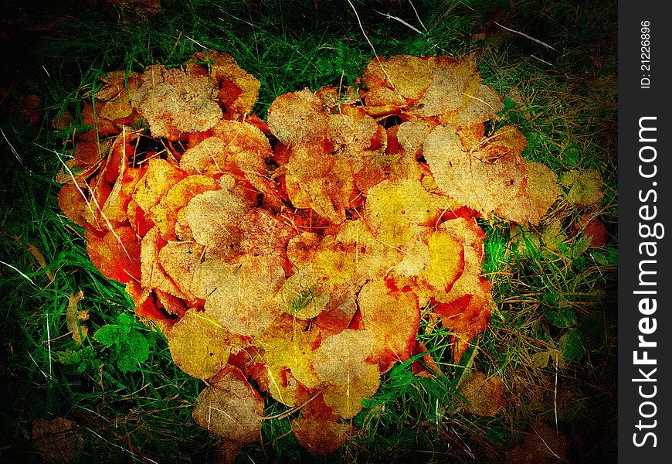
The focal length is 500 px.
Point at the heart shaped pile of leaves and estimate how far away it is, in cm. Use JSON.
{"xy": [297, 226], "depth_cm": 39.3}
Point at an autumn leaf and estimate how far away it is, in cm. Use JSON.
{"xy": [477, 168], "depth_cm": 40.0}
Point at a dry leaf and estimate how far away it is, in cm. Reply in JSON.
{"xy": [176, 102], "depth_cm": 40.4}
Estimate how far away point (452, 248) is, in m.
0.394
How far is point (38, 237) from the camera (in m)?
0.437
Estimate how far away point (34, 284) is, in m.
0.440
